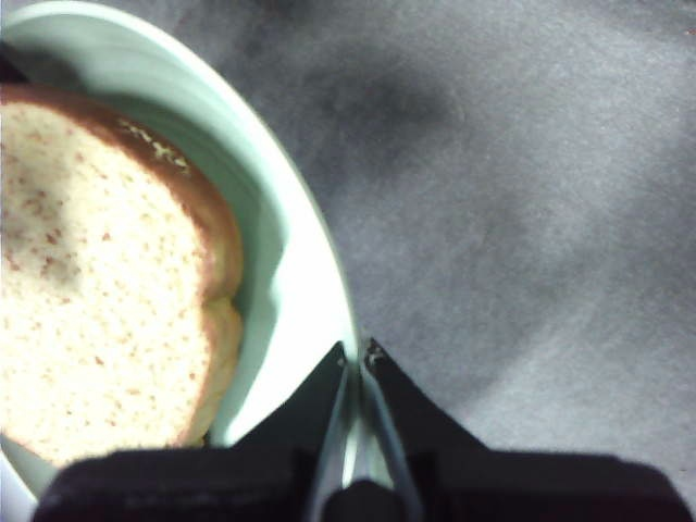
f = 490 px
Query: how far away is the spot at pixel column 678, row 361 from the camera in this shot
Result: 19.6 cm
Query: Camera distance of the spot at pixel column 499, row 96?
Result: 21.3 cm
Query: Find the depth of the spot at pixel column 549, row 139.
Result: 20.7 cm
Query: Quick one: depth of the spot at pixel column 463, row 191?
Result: 21.8 cm
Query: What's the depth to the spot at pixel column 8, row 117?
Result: 15.0 cm
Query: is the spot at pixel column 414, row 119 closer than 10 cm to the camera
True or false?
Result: False
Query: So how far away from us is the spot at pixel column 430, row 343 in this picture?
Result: 22.5 cm
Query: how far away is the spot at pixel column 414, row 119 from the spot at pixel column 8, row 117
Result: 15.3 cm
